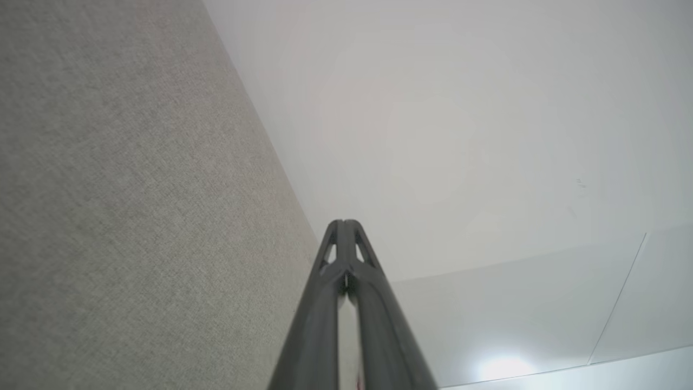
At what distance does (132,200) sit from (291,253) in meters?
0.20

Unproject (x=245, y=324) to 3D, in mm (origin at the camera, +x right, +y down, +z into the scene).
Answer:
(-87, 121, 230)

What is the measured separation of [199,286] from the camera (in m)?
0.20

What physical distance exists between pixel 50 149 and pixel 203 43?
8.72 inches

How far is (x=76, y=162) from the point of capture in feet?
0.46

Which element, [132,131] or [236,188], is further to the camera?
[236,188]

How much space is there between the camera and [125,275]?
0.15 metres

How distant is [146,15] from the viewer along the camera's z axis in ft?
0.72

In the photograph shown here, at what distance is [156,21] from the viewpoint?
0.23 meters

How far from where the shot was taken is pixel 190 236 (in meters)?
0.20

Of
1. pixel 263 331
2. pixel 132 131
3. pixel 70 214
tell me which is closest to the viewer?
pixel 70 214

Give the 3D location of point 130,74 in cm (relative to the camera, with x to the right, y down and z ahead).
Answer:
(-15.7, -8.2, 18.8)

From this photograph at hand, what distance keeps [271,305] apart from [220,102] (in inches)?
8.85

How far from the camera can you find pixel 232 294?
0.742 feet

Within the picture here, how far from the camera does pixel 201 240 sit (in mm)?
210

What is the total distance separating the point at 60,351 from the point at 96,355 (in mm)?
17

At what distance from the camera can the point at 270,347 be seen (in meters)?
0.25

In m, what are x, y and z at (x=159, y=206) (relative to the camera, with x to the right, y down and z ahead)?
(-0.130, 0.014, 0.184)

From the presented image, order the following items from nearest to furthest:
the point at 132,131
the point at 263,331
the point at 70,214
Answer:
the point at 70,214 → the point at 132,131 → the point at 263,331

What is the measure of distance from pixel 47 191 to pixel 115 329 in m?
0.08

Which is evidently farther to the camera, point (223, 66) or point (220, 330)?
point (223, 66)

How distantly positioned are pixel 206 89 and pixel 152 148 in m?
0.11

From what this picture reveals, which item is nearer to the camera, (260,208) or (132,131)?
(132,131)
